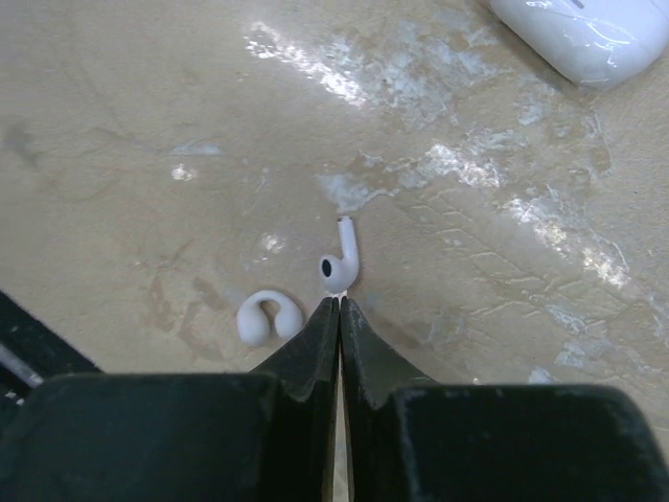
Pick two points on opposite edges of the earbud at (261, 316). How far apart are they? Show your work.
Real span ~ 2.6 cm
Edges: (237, 322), (298, 309)
Span in the image = sqrt((298 - 237)**2 + (322 - 309)**2) = 62 px
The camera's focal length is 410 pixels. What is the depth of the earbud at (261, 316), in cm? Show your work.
Distance = focal length * real span / span in the image = 410 * 2.6 / 62 = 17.2 cm
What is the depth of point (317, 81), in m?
0.170
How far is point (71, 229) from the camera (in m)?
0.197
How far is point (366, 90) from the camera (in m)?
0.167
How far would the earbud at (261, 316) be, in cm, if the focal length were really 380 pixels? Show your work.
Distance = focal length * real span / span in the image = 380 * 2.6 / 62 = 15.9 cm
